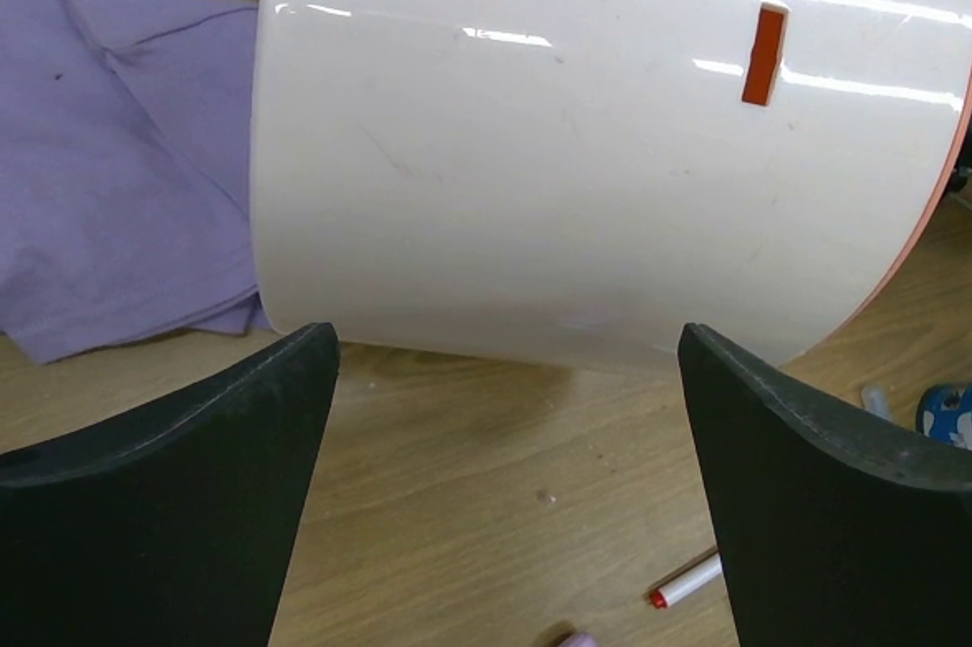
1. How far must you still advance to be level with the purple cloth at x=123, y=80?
Around 17.0 centimetres forward.
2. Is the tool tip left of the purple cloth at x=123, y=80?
Nope
